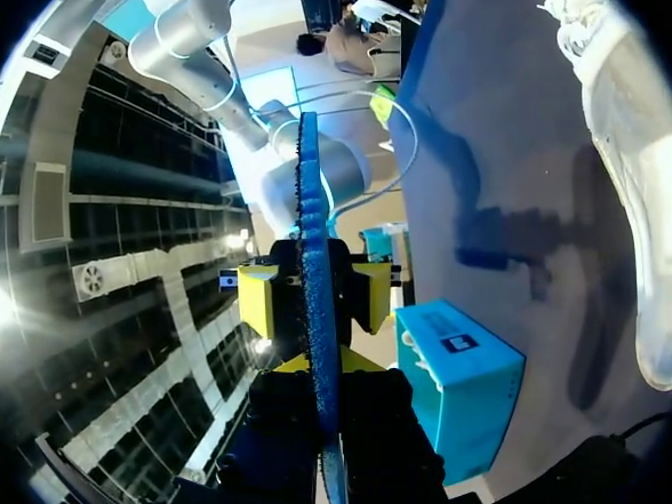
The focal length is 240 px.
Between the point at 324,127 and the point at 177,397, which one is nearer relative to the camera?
the point at 324,127

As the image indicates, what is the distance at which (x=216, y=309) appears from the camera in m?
5.09

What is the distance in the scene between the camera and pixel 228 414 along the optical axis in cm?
448.5

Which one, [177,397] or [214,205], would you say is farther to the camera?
[214,205]

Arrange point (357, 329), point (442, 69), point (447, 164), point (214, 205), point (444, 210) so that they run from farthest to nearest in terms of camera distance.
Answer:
1. point (214, 205)
2. point (357, 329)
3. point (444, 210)
4. point (447, 164)
5. point (442, 69)

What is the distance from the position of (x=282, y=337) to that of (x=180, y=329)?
16.328ft

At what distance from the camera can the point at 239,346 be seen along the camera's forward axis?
18.533 ft

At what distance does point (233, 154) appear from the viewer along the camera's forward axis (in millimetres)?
1706

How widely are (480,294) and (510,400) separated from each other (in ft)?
0.69

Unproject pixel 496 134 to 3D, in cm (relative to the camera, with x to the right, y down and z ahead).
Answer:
(23.0, -16.8, 25.9)

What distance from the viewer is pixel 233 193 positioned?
233.74 inches

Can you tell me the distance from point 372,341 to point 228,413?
4.66 metres

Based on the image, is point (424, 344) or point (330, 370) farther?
point (424, 344)

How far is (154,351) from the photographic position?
313.8cm

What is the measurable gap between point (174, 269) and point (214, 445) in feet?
13.42

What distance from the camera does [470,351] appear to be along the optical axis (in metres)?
0.31

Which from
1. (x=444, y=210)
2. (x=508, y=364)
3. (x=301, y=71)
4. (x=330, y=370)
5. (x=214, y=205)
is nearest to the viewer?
(x=330, y=370)

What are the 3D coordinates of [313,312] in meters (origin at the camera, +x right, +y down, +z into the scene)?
(-0.007, 0.018, 0.071)

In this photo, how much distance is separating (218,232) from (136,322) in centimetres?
311.7

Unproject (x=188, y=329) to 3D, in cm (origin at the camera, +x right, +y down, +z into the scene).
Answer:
(-301.0, 158.1, 407.9)

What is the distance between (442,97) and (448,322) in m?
0.46

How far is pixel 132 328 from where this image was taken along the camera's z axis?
2.79 metres

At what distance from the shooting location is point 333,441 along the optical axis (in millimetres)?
64
